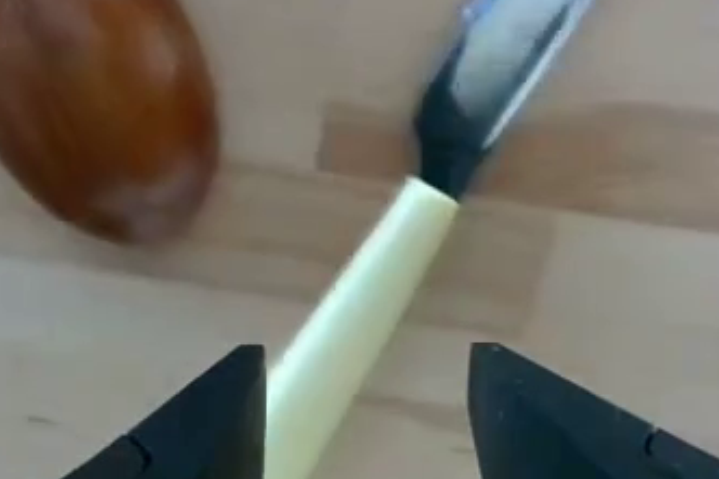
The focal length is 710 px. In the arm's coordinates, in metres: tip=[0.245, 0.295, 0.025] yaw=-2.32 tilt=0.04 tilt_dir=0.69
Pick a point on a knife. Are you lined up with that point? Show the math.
Knife: pixel (438, 180)
Going straight down, the gripper lands at: (376, 317)
Offset right in the picture ≈ 0.010 m
Offset up in the picture ≈ 0.024 m
Picture right, in the arm's axes = (cos(yaw), sin(yaw)) = (cos(-2.32), sin(-2.32)) = (-0.681, -0.732)
Picture up, in the arm's axes = (-sin(yaw), cos(yaw)) = (0.732, -0.681)
Move = offset right · picture right + offset up · picture up = 0.010 · (-0.681, -0.732) + 0.024 · (0.732, -0.681) = (0.011, -0.024) m
Goal = tip + move = (0.245, 0.295) + (0.011, -0.024) = (0.256, 0.271) m
Length of the move = √(0.011² + (-0.024)²) = 0.026 m
Lined up (within 0.02 m)? 0.026 ≥ 0.02, so no
